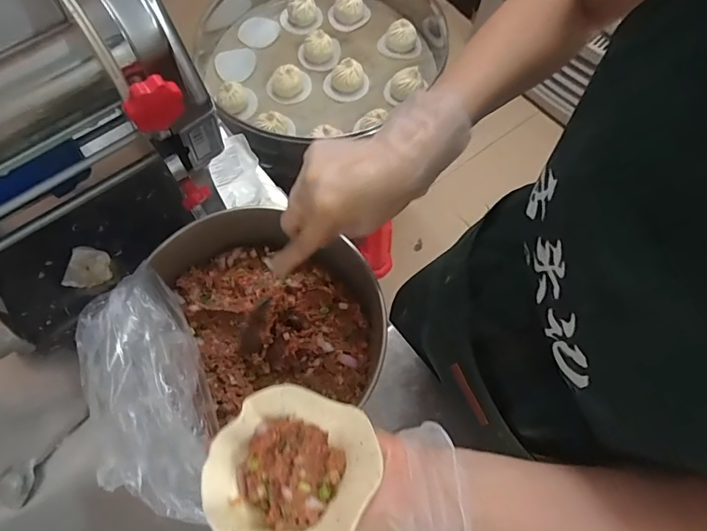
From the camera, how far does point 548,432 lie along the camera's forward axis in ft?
1.339

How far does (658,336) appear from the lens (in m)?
0.255

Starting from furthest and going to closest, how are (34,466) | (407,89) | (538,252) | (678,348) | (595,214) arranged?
(407,89)
(34,466)
(538,252)
(595,214)
(678,348)

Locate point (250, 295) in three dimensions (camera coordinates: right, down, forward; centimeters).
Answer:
(-11.2, 3.2, 49.3)

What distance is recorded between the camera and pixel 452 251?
717mm

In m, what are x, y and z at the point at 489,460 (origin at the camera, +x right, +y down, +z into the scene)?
(0.090, 0.132, 0.328)

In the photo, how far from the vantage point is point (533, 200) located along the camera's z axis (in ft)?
1.137

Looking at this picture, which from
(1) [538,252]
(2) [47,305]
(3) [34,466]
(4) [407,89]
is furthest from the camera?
(4) [407,89]

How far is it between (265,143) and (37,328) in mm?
462

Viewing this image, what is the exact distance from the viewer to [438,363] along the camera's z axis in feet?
1.876

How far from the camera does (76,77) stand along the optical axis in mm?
366

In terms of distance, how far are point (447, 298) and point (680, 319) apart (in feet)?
0.940

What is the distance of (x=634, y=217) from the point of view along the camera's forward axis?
0.261m

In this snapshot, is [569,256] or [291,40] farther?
[291,40]

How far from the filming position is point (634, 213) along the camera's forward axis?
0.261 m

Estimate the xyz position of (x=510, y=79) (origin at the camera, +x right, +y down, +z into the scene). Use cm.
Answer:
(12.0, -14.4, 38.5)

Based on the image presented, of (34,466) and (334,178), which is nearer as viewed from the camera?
(334,178)

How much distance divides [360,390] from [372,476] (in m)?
0.160

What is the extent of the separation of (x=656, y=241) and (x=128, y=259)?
2.050 ft

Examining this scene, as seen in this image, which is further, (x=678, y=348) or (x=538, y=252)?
(x=538, y=252)

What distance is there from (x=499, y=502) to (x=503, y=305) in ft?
0.594

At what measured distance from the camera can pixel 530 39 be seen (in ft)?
1.262

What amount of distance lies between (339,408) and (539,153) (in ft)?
1.974
